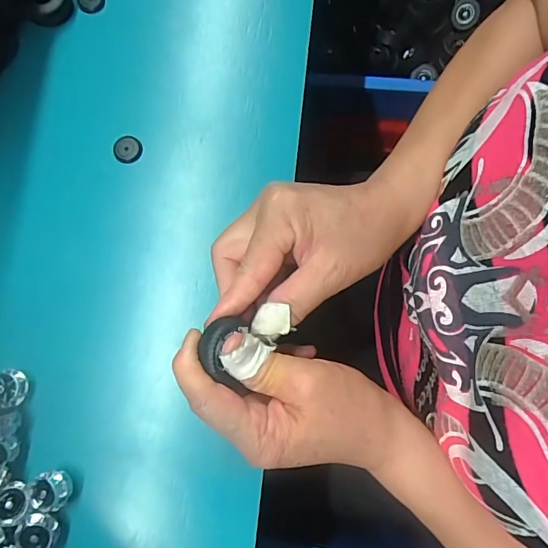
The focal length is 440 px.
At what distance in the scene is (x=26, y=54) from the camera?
37.4 centimetres

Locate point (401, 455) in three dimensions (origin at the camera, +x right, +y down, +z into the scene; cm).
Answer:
(7.0, 10.0, 23.4)

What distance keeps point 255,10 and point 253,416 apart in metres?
0.32

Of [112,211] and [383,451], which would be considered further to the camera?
[112,211]

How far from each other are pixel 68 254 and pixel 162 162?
9.9 centimetres

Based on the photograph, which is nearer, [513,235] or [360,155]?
[513,235]

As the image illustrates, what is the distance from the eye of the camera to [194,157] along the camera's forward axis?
34.1 cm

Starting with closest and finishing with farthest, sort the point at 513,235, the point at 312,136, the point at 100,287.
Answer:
the point at 513,235 < the point at 100,287 < the point at 312,136

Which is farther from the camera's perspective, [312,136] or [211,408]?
[312,136]

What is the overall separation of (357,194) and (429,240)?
0.05 m

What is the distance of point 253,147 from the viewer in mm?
337

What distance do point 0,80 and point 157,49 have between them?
129mm

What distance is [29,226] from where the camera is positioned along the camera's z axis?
1.123 feet

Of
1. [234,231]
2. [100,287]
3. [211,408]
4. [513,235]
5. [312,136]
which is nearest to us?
[513,235]

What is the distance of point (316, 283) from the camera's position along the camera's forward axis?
23.8 cm

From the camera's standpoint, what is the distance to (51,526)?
276 millimetres

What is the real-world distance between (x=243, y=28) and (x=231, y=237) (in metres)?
0.21

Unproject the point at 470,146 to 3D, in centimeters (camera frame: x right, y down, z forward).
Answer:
(10.7, -6.9, 23.4)

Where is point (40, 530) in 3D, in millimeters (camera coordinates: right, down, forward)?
(-145, 160, 274)

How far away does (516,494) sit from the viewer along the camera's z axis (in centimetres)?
19.1

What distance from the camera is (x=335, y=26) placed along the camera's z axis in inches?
24.10

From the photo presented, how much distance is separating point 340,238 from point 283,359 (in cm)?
7.3

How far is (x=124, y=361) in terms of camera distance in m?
0.31
